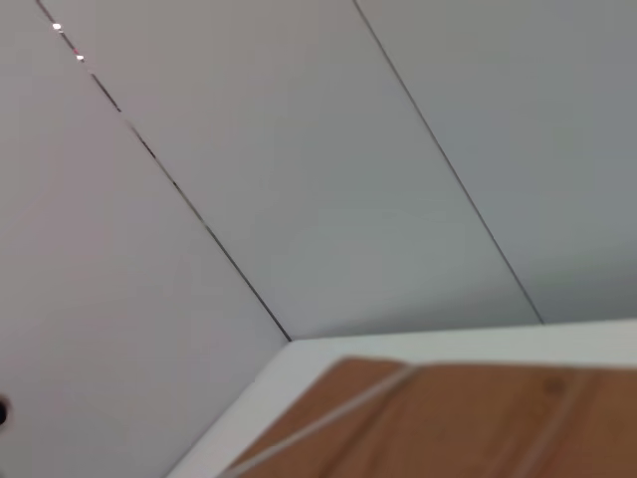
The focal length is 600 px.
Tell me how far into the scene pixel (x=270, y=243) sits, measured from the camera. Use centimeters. Looks like 87.6 cm.
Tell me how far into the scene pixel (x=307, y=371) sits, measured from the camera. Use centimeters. Looks like 85.4 cm.
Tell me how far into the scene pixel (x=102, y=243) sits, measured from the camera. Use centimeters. Looks like 80.6 cm.
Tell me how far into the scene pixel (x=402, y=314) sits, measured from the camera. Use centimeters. Looks like 84.0 cm.
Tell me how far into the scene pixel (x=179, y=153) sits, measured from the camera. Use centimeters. Looks like 84.1 cm.
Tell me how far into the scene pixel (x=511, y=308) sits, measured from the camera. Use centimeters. Looks like 75.8 cm.
